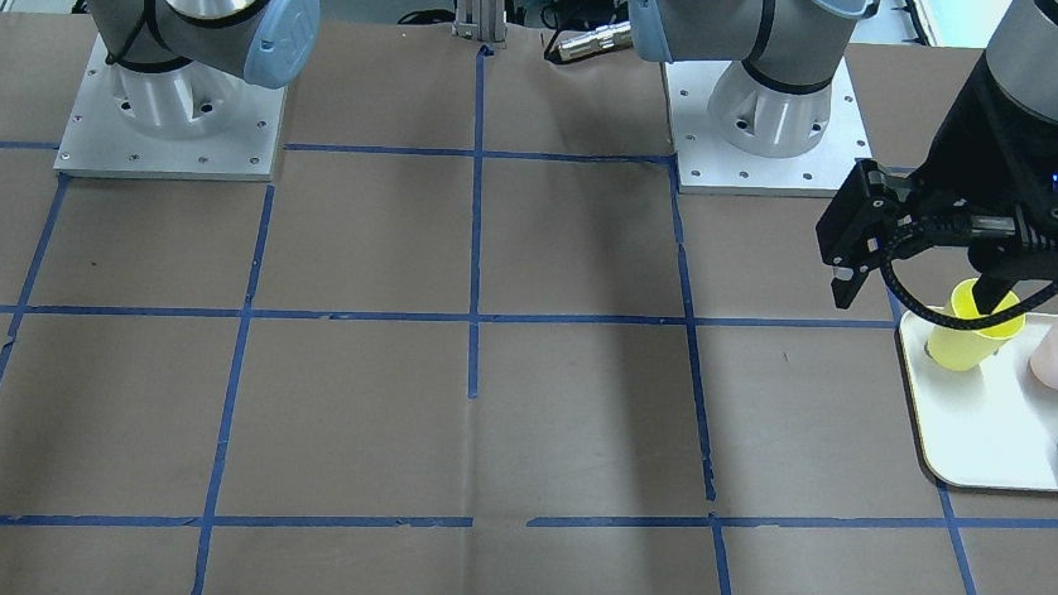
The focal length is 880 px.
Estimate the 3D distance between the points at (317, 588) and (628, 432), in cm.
34.1
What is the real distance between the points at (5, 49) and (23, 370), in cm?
51.3
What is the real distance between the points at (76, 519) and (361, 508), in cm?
26.8
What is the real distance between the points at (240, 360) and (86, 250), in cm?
23.5
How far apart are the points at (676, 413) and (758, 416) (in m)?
0.09
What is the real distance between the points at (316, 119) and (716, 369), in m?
0.59
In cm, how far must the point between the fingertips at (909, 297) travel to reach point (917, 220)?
8.7
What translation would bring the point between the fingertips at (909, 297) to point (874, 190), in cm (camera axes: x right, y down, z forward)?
-5.9, -4.6, -9.6
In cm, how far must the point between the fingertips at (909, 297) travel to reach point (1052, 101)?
18.3
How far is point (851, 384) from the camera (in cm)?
95.1
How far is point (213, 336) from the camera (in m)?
0.94
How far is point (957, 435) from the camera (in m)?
0.92
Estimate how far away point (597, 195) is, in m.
1.07
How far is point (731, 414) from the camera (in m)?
0.93
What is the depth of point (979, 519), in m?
0.88
